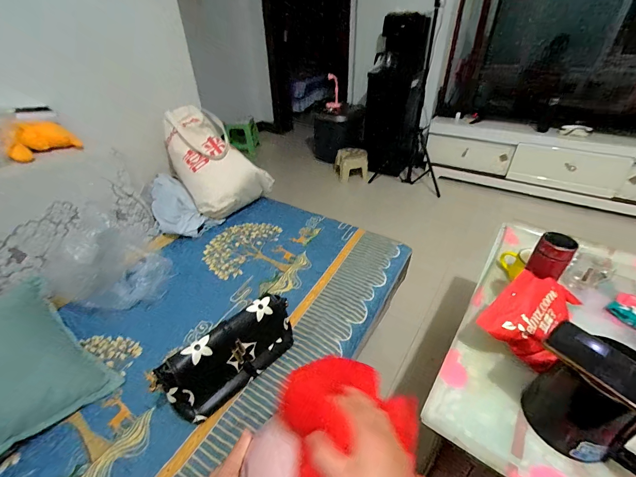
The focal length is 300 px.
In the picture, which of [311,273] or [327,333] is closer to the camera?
[327,333]

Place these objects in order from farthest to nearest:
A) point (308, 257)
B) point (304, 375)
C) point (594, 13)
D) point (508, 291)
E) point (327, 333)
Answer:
point (594, 13) > point (308, 257) > point (327, 333) > point (508, 291) > point (304, 375)

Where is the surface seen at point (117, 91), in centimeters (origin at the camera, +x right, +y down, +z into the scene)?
(-60.8, -44.5, 92.0)

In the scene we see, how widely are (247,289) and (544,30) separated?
239.1 centimetres

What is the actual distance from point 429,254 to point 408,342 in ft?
4.290

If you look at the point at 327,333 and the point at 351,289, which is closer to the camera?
the point at 327,333

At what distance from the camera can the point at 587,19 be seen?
1817mm

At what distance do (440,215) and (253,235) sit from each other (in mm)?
1744

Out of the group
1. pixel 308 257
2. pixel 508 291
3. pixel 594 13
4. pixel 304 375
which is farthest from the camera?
pixel 594 13

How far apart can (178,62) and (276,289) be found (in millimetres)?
871

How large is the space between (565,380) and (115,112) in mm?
1284

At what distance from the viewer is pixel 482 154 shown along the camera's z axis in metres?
2.202

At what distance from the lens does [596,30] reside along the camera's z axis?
1819mm

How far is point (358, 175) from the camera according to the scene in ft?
7.816

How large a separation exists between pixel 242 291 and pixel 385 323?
2.250ft

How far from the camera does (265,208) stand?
4.057 feet

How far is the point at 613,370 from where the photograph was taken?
0.431 m

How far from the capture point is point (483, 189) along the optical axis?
2260 millimetres

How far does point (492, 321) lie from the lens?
602 mm

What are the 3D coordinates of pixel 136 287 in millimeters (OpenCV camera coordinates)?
(-509, 138, 849)

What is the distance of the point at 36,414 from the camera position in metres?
0.620

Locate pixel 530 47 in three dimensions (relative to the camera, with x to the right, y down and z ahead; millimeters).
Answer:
(1366, -1230, 1951)

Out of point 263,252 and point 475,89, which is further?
point 475,89
